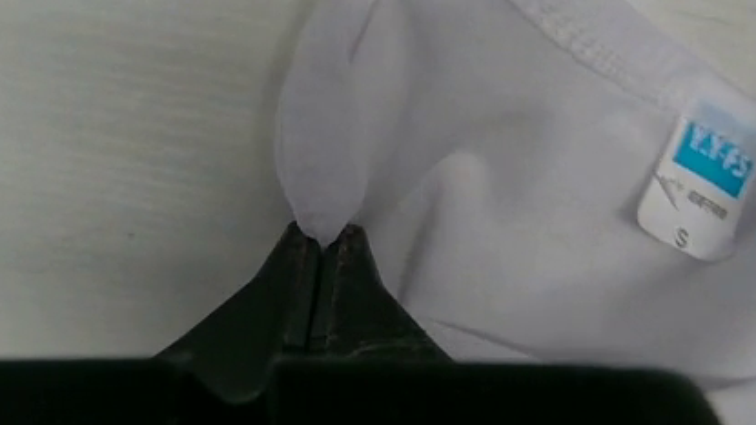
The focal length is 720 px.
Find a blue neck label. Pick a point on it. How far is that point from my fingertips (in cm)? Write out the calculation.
Where the fingertips would meet: at (328, 241), depth ~ 14.9 cm
Blue neck label: at (696, 186), depth ~ 15.5 cm
Ahead = object depth - fingertip depth = 15.5 - 14.9 = 0.6 cm
Right of the fingertips ~ 8.0 cm
Down from the fingertips ~ -1.1 cm
Straight-line distance = sqrt(ahead**2 + right**2 + down**2) = sqrt(0.6**2 + 8.0**2 + (-1.1)**2) = 8.1 cm
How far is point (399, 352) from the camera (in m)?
0.082
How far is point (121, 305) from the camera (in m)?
0.157
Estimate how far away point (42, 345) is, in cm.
15.8
